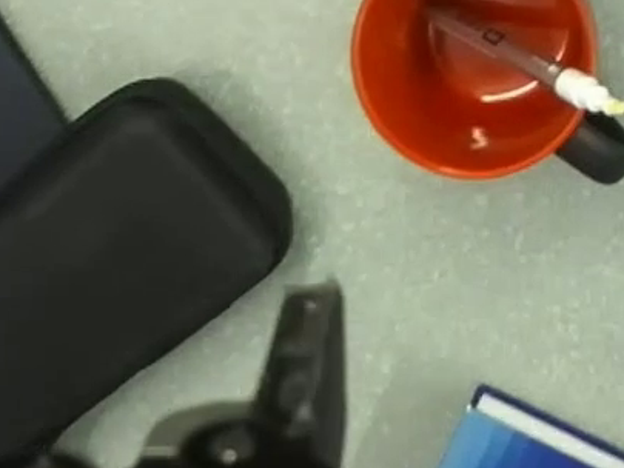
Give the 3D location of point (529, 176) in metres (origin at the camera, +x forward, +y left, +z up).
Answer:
(0.492, -0.096, 0.026)

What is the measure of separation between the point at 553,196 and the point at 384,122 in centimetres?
10.7

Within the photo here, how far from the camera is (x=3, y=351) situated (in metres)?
0.541

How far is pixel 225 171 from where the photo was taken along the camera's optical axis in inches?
19.38

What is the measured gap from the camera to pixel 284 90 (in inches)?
20.40

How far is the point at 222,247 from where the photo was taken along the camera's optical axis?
0.496 m

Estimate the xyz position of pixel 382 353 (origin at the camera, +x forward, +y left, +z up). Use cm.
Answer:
(54.1, -3.5, -5.7)

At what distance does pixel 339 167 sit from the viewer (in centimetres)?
52.0

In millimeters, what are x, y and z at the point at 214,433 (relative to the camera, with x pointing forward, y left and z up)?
(119, 10, -20)

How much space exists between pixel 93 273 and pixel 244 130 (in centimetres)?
9.4

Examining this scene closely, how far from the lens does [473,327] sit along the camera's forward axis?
1.714ft

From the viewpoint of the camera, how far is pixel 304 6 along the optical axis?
50.2cm

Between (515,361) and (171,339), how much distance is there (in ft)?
0.517

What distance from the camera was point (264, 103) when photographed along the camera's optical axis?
1.716ft

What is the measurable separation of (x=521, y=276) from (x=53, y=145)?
0.712 ft

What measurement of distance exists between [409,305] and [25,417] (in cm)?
18.9

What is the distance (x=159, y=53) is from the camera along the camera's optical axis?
0.532 meters
